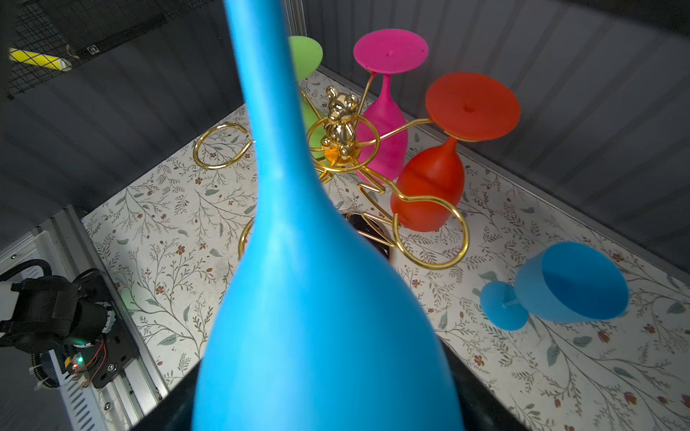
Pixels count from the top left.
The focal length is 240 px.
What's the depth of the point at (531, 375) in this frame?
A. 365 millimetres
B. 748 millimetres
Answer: A. 365 millimetres
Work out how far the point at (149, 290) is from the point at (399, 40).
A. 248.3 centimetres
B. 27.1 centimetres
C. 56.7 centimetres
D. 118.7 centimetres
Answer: C. 56.7 centimetres
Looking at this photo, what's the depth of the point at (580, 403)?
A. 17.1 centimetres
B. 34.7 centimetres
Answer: B. 34.7 centimetres
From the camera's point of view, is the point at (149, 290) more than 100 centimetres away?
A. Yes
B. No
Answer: B. No
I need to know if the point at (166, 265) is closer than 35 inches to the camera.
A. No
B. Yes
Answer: B. Yes
